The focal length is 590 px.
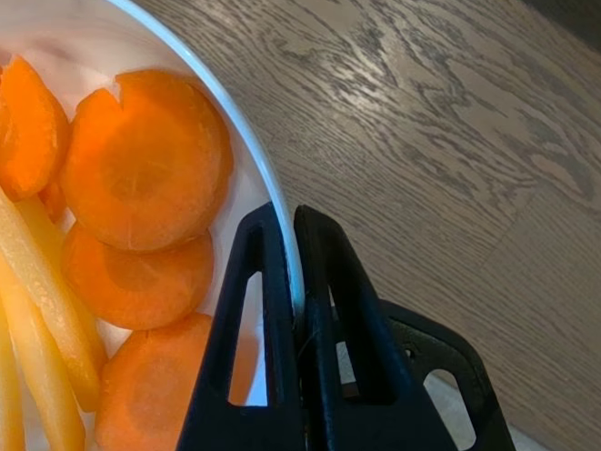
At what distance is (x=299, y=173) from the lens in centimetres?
70.3

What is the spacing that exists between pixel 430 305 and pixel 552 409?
20.9 cm

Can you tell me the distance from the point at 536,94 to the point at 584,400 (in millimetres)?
383

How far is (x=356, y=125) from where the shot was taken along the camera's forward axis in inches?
27.55

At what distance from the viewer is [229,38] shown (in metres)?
0.69

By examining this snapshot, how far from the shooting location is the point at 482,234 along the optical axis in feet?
2.36

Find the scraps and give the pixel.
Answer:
[67,260]

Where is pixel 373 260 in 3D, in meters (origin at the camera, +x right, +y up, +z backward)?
(0.085, -0.043, -0.717)

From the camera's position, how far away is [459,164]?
708mm

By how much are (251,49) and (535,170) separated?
36.2 cm

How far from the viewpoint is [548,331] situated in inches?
29.16

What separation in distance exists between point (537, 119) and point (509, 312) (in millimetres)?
231

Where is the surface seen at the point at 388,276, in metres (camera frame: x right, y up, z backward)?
(0.104, -0.063, -0.723)

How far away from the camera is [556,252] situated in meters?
0.73

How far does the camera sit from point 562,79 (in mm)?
700
